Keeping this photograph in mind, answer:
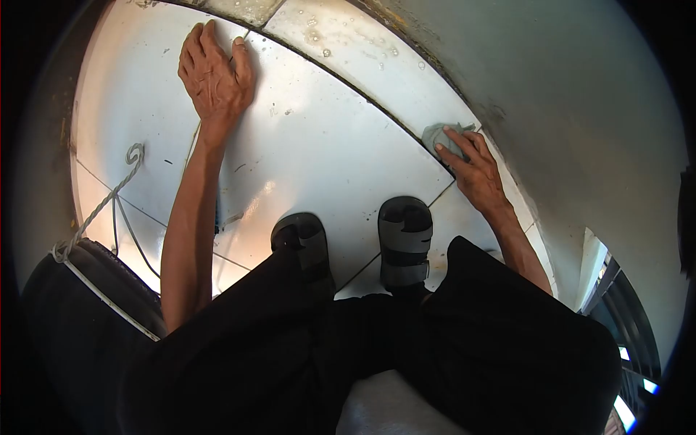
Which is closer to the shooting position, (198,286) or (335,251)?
(198,286)

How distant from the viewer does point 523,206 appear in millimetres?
472

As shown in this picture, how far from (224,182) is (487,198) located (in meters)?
0.42

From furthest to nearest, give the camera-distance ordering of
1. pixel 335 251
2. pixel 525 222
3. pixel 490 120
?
pixel 525 222 > pixel 335 251 > pixel 490 120

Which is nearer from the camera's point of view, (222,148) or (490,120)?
(222,148)

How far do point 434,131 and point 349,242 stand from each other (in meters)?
0.25

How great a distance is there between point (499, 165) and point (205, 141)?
522mm

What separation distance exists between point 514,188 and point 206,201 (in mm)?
600

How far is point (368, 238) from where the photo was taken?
1.368ft

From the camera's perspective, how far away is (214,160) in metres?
0.21

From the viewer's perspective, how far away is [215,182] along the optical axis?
226 millimetres

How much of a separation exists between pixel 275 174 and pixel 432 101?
0.916 ft

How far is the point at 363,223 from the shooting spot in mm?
396

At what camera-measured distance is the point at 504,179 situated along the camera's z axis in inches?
16.37

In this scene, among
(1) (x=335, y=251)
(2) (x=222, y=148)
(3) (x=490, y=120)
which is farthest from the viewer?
(1) (x=335, y=251)

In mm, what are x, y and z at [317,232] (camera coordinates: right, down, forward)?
(-62, 16, 373)

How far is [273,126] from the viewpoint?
27.6 cm

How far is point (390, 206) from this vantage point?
0.36 m

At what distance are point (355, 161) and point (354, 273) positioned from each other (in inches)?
9.93

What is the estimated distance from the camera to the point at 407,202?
14.31 inches

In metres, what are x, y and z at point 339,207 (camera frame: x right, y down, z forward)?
(-0.024, -0.027, 0.373)

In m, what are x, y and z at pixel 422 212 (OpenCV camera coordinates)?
(0.117, -0.019, 0.373)

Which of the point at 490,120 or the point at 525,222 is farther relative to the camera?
the point at 525,222
